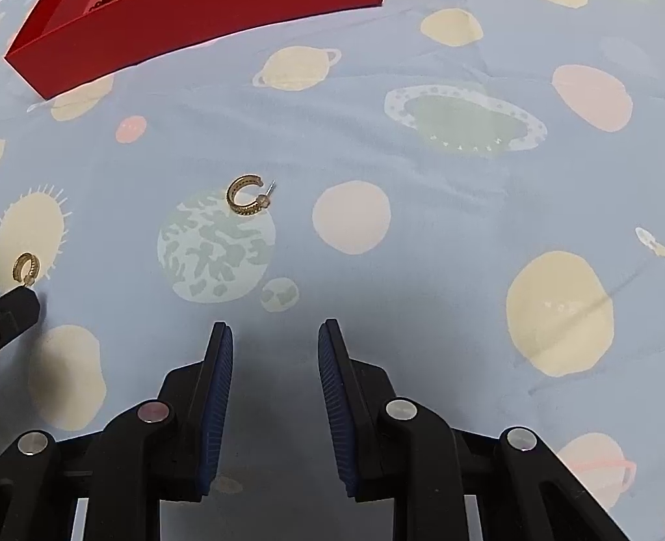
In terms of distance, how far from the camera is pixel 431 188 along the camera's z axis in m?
0.152

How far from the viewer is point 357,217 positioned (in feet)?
0.499

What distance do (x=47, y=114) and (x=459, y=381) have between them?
0.281m

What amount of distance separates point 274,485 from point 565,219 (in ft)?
0.474

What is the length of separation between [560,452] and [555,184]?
10.2cm

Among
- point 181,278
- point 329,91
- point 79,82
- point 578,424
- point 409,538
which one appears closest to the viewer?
point 409,538

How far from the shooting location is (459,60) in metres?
0.174

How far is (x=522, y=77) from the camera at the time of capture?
166 mm

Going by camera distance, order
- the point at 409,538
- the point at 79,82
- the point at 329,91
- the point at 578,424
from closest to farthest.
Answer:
the point at 409,538 < the point at 578,424 < the point at 329,91 < the point at 79,82

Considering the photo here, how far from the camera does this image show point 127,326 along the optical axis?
0.147m

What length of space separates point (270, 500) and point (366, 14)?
235mm

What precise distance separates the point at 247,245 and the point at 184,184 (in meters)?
0.045

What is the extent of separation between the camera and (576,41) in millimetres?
172

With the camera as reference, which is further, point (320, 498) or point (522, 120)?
point (522, 120)

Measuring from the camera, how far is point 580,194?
0.470 ft

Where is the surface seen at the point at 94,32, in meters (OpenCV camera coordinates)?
(-0.134, -0.138, 0.173)

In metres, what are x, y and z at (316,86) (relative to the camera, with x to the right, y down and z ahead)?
(-0.006, -0.087, 0.178)

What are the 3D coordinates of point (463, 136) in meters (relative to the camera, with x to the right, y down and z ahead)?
(0.057, -0.055, 0.158)

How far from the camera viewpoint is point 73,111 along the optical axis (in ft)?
0.654

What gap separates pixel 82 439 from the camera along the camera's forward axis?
0.229 feet

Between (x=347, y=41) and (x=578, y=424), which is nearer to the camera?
(x=578, y=424)

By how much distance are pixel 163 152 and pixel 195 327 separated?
90 millimetres

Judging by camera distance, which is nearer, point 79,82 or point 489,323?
point 489,323
